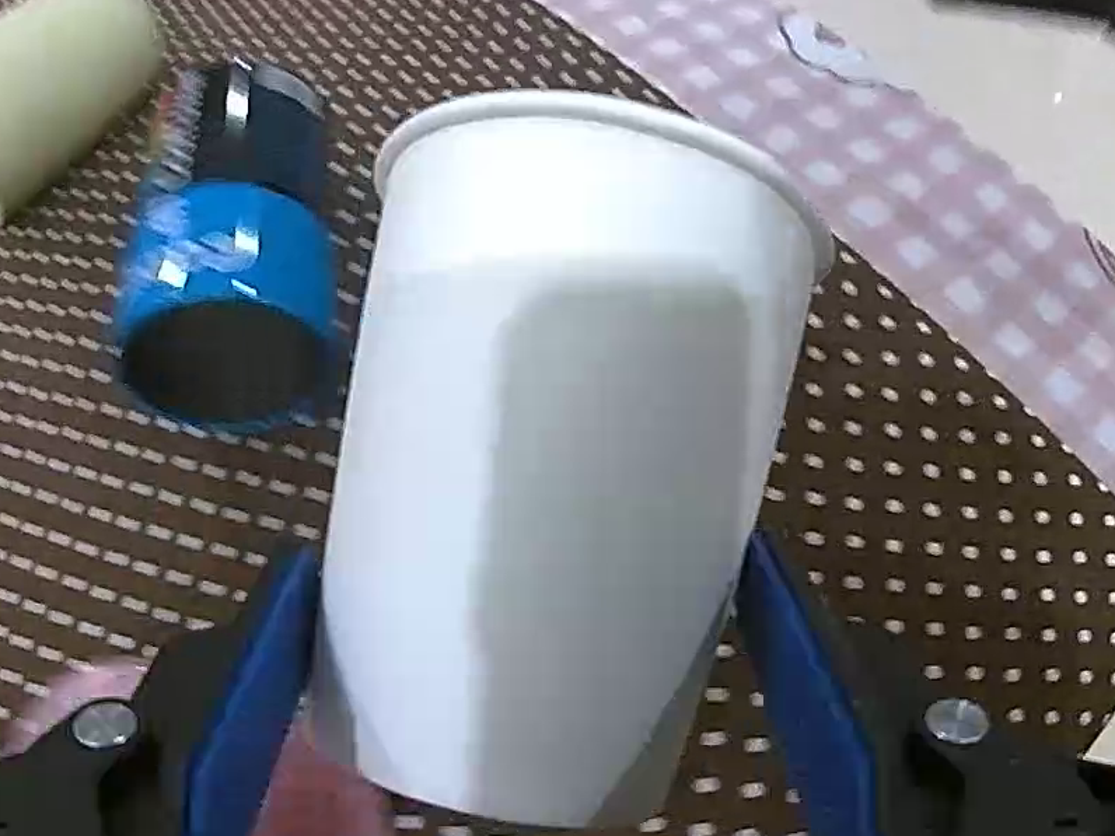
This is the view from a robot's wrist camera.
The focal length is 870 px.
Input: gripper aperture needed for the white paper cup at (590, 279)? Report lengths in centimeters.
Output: 5.4
